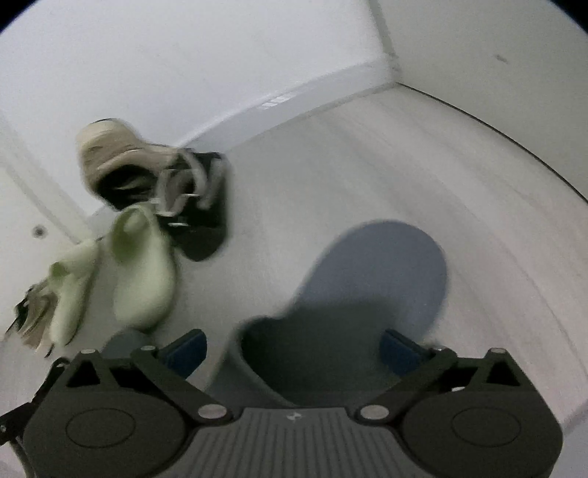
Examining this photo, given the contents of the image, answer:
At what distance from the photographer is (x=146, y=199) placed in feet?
1.08

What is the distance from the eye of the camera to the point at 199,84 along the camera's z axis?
0.37 m

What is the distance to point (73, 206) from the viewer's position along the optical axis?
44.7 centimetres

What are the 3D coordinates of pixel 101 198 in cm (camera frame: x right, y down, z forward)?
(-25.4, -9.2, 29.2)

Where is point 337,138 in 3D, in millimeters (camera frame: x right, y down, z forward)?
(63, -183, 357)

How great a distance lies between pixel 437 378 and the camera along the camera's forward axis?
6.9 centimetres

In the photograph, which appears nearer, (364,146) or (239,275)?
(239,275)

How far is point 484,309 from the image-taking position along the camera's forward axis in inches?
6.28

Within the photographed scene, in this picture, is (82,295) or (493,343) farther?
(82,295)

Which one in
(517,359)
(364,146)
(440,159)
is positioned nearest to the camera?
(517,359)

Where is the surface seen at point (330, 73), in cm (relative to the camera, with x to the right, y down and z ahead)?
(6.8, -34.5, 39.9)

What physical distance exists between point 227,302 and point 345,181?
180 millimetres

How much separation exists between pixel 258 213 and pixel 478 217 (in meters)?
0.24

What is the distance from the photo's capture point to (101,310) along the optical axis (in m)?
0.35

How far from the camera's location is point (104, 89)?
317 millimetres

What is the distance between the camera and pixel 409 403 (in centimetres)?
5.9

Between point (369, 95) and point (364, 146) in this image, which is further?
point (369, 95)

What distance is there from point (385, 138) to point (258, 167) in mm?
187

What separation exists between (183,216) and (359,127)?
0.27 metres

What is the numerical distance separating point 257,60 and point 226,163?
19.3 cm

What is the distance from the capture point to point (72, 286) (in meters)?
0.39

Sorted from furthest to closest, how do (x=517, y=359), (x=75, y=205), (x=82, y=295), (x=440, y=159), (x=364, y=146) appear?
(x=75, y=205), (x=82, y=295), (x=364, y=146), (x=440, y=159), (x=517, y=359)

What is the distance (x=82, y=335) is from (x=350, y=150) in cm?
49.0
